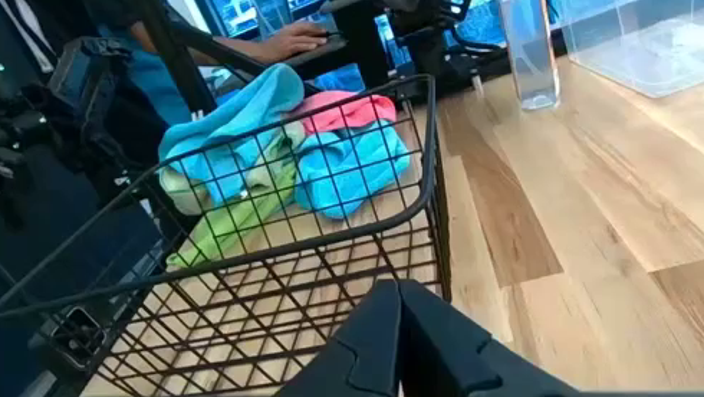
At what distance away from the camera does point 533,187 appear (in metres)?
0.411

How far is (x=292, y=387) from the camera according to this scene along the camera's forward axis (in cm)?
5.9

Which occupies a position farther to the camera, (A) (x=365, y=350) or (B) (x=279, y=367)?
(B) (x=279, y=367)

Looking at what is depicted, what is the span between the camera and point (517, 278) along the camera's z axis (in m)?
0.321

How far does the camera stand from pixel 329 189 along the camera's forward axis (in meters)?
0.514

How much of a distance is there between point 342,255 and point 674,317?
262 millimetres

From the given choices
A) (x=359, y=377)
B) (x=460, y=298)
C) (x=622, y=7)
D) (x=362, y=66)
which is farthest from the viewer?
(x=362, y=66)

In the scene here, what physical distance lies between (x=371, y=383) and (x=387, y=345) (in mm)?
12

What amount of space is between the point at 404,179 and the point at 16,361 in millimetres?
2288

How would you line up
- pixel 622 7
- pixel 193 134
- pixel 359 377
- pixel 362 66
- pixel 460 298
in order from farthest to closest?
pixel 362 66, pixel 193 134, pixel 622 7, pixel 460 298, pixel 359 377

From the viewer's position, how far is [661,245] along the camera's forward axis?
297mm

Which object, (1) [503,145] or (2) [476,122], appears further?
(2) [476,122]

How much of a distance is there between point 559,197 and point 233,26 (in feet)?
12.225

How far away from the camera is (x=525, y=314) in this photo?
0.957 feet

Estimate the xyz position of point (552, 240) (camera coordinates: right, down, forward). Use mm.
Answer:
(149, 32, 341)

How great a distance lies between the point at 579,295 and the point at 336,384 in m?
0.273

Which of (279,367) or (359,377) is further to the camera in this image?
(279,367)

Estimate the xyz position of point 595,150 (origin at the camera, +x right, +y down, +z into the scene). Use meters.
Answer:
(0.225, -0.044, 0.426)

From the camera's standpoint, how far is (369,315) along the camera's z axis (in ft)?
0.271

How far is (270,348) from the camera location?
353mm

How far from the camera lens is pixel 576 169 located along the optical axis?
0.410 metres

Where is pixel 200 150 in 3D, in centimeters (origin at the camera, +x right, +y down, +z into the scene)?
(-15.6, -4.9, 48.4)

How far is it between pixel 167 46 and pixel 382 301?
0.724 meters
